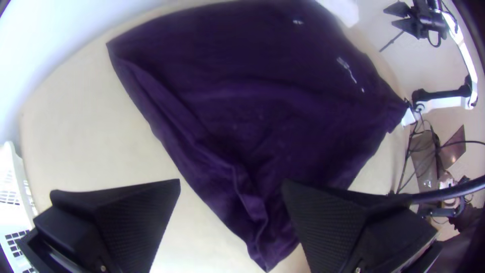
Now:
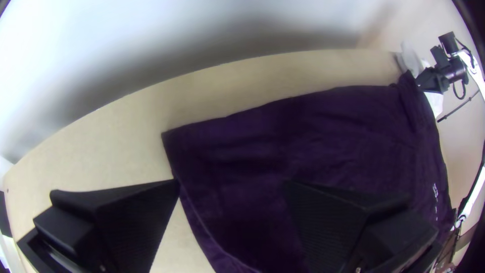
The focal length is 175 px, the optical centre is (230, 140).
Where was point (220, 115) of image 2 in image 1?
[127, 32]
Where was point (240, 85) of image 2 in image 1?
[137, 22]
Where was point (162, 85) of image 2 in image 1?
[107, 32]
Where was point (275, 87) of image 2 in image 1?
[153, 18]
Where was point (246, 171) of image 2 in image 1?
[134, 43]
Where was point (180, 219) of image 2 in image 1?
[109, 65]
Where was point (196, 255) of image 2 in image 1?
[113, 75]
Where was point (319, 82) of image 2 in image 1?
[181, 9]
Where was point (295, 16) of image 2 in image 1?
out of view
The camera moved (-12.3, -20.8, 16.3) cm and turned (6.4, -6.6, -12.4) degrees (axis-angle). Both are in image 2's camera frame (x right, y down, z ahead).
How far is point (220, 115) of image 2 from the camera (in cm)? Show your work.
In image 1: (127, 32)
Lens distortion: too large to triangulate
Depth by eye ≈ 15.0 cm
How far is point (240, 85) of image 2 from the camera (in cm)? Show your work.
In image 1: (137, 22)
Lens distortion: too large to triangulate
Depth by eye ≈ 16.4 cm
